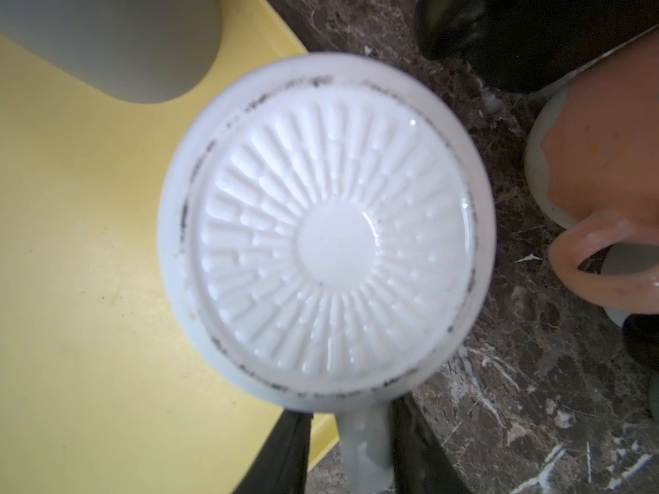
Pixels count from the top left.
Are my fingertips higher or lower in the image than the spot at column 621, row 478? The fingertips are higher in the image.
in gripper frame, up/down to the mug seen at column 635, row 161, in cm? In the wrist camera image, the vertical offset of the mug seen at column 635, row 161 from the gripper's pointing line is 6.7 cm up.
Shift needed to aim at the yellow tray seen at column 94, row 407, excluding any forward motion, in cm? To line the gripper up with the yellow tray, it should move 13.7 cm left and 5.4 cm down.
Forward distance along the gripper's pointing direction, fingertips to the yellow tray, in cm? Along the tool axis, the yellow tray sits beyond the tool tip by 3.6 cm.
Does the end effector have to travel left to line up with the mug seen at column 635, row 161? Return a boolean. False
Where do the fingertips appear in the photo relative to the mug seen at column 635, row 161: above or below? In the photo, the fingertips are below the mug seen at column 635, row 161.
